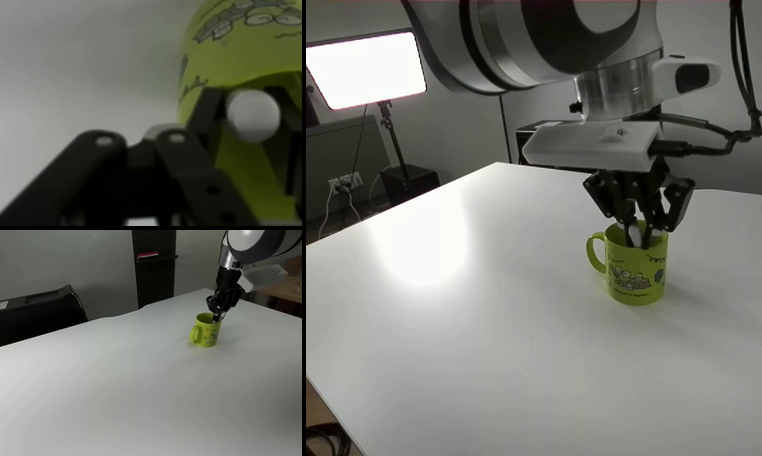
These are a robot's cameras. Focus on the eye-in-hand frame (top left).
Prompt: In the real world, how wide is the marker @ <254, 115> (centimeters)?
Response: 1.6 centimeters.

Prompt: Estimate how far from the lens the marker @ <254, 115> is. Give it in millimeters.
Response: 145 millimeters.

